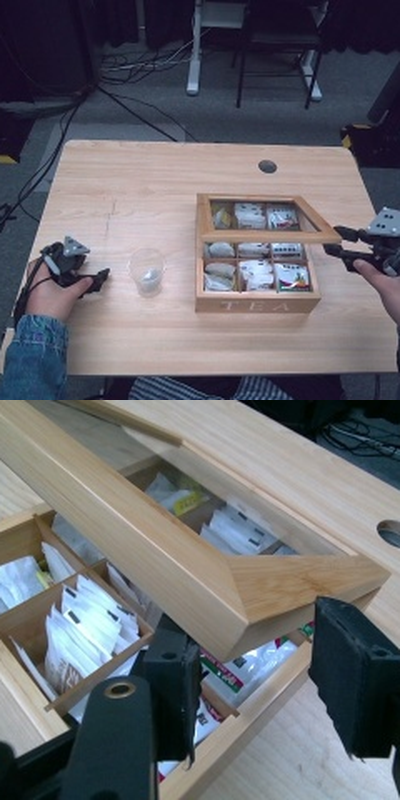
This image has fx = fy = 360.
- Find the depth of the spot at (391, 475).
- About 172.5 cm.
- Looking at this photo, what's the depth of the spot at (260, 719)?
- About 23.5 cm.
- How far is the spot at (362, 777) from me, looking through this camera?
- About 24.8 cm.
